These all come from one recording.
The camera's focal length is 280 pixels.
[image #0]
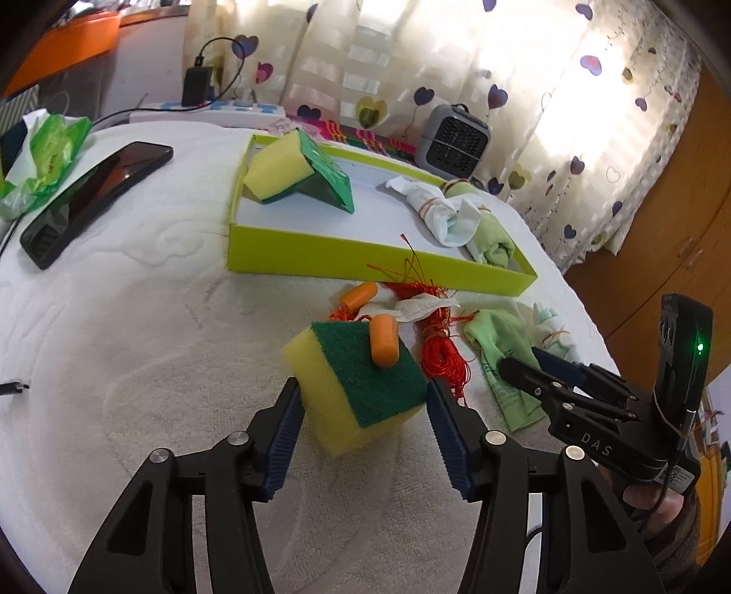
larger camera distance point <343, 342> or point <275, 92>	Point <275, 92>
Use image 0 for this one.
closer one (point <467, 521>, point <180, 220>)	Point <467, 521>
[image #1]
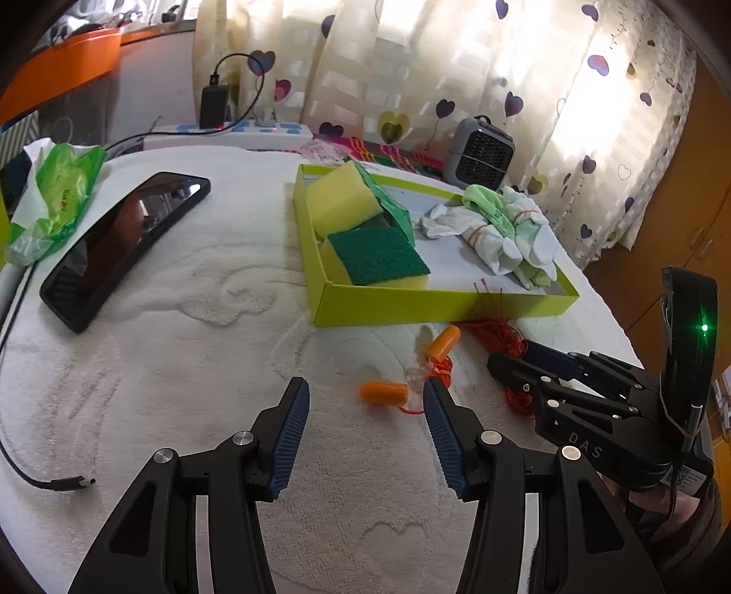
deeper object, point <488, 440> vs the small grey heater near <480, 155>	The small grey heater near <480, 155>
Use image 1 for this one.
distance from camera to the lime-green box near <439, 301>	6.5 inches
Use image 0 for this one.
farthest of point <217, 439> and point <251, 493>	Point <217, 439>
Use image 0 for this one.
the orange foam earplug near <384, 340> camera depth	4.3 inches
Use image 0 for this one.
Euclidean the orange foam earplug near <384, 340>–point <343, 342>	0.6 inches
